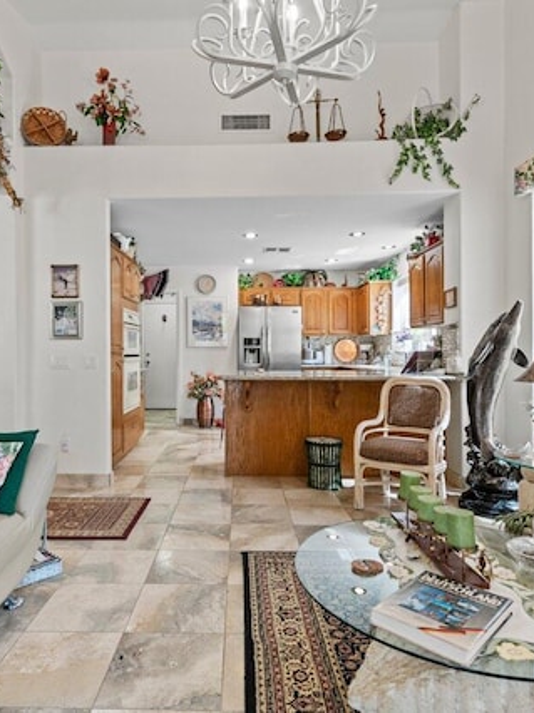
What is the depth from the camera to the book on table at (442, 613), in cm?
120.3
